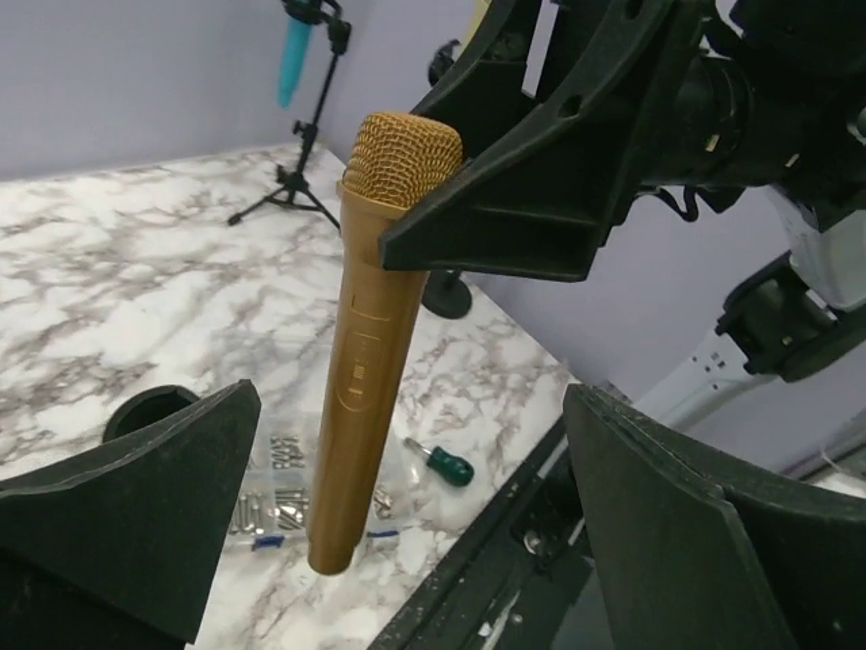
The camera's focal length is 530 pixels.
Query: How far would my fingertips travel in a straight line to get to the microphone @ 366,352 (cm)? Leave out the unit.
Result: 8
